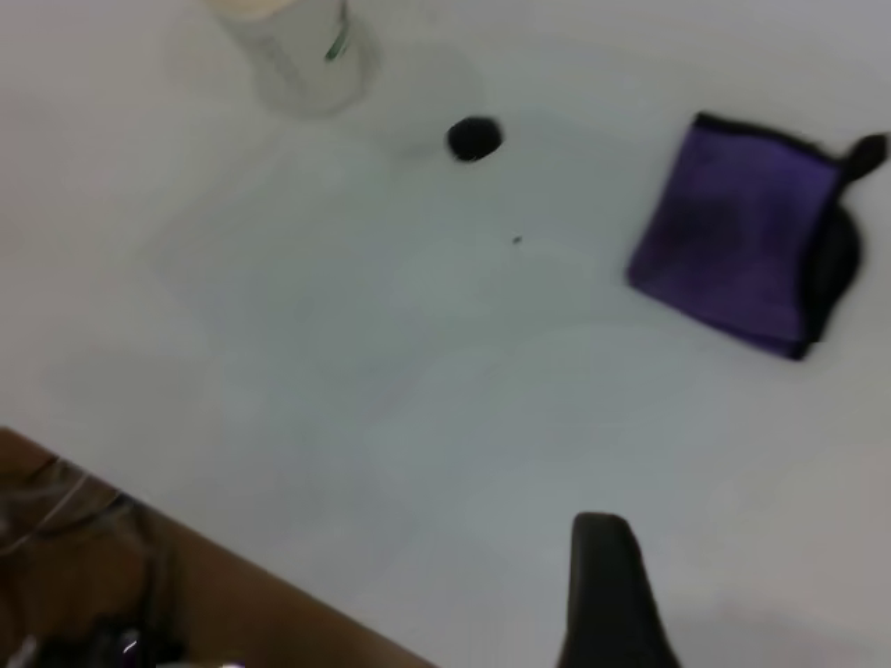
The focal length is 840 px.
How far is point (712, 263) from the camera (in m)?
0.484
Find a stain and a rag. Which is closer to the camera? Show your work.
Stain: pixel (474, 138), depth ≈ 54.7 cm
Rag: pixel (737, 251), depth ≈ 48.3 cm
Comparison: 48.3 < 54.7
Answer: rag
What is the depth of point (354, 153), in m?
0.556
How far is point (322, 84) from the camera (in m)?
0.540
